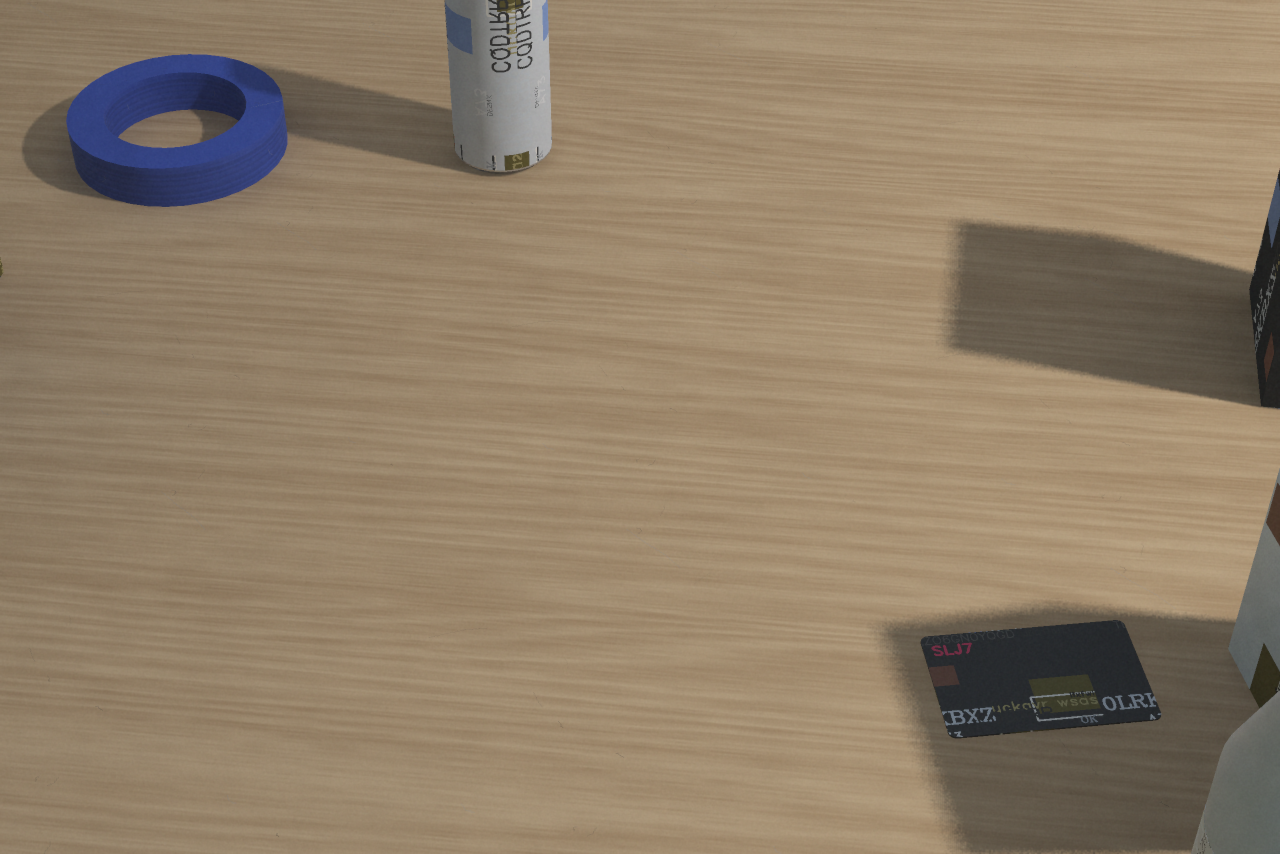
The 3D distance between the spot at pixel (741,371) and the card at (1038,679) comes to 225 mm.
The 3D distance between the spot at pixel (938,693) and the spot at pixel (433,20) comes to 587 mm.
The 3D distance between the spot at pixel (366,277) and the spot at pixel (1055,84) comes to 419 mm.
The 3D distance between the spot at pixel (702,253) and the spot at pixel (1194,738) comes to 370 mm.
